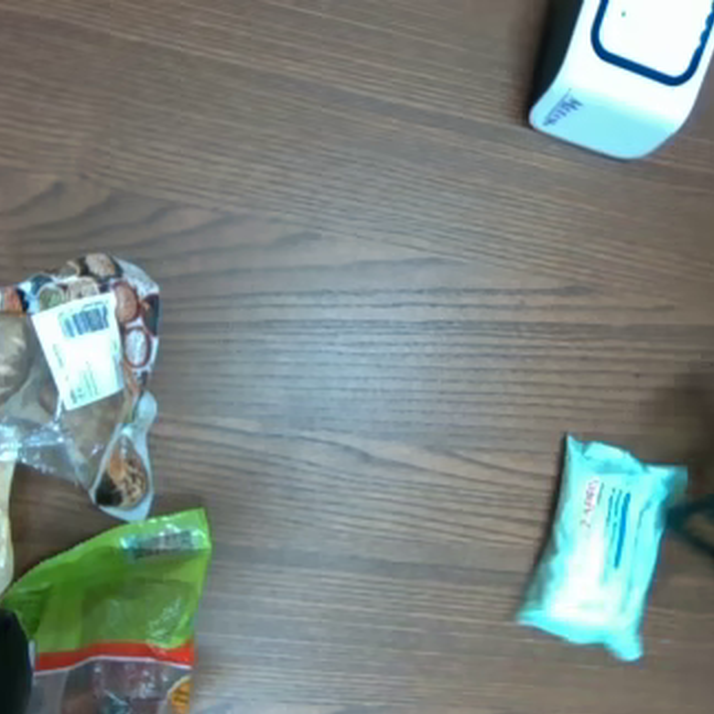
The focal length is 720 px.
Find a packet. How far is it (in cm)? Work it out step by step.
Location: (585, 598)
Edges: (578, 642), (629, 455)
Size in the image = sqrt((629 - 578)^2 + (642 - 455)^2) = 194 px
Real size ≈ 12.9 cm
Distance = focal length * real size / size in the image = 720 * 12.9 / 194 = 47.9 cm
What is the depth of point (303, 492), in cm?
43.2
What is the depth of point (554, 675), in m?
0.472
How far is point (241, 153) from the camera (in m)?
0.426
